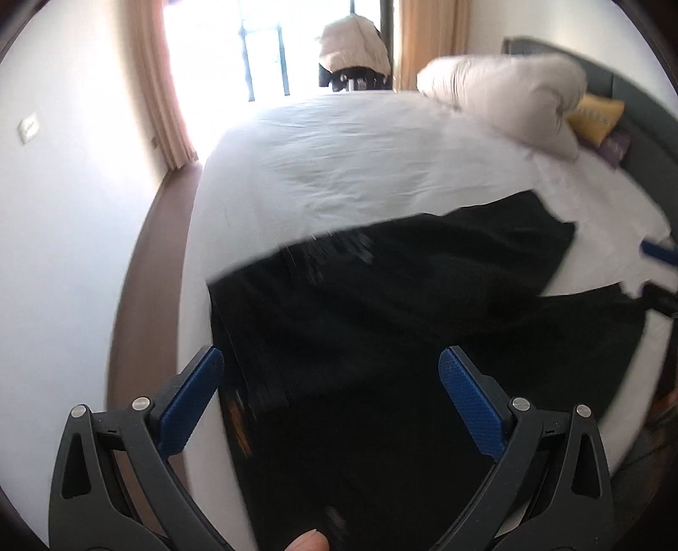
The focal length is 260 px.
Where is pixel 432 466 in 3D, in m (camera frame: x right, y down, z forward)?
(0.097, 0.186, 0.189)

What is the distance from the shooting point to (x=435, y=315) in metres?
0.290

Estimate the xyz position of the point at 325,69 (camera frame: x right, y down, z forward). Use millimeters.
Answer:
(-48, -1485, 1486)

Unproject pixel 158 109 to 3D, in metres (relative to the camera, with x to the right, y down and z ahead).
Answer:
(-1.341, -1.272, 1.390)

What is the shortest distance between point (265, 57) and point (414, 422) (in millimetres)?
2487

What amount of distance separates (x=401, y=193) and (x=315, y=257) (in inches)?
9.46

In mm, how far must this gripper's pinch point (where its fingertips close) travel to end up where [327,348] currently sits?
141

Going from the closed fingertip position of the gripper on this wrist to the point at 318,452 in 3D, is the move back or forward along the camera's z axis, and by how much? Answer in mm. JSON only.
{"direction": "forward", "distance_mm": 70}

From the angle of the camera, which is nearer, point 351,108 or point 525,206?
point 525,206

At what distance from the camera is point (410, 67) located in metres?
1.607

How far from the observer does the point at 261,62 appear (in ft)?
5.340

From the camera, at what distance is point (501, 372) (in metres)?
0.246

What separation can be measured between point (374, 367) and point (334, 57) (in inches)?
75.67

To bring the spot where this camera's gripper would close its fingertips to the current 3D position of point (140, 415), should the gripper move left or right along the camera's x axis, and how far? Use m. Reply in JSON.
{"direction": "left", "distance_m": 0.057}

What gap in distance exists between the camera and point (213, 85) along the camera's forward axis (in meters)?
1.686

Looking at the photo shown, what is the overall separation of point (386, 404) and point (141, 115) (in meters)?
2.207

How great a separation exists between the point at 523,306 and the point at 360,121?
760 millimetres

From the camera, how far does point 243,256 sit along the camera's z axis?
1.199 ft

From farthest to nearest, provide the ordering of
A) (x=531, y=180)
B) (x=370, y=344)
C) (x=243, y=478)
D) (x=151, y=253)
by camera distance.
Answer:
1. (x=151, y=253)
2. (x=531, y=180)
3. (x=370, y=344)
4. (x=243, y=478)

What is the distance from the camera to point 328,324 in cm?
28.4

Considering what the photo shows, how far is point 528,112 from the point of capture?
0.597 meters

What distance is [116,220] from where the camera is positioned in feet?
3.509

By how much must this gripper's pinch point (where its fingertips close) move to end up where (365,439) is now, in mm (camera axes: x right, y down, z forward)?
(32, 121, 79)

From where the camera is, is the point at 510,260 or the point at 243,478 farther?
the point at 510,260

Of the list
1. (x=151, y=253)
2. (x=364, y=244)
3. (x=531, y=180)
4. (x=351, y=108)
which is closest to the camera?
(x=364, y=244)

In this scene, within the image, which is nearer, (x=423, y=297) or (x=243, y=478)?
(x=243, y=478)

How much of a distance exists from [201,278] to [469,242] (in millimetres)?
413
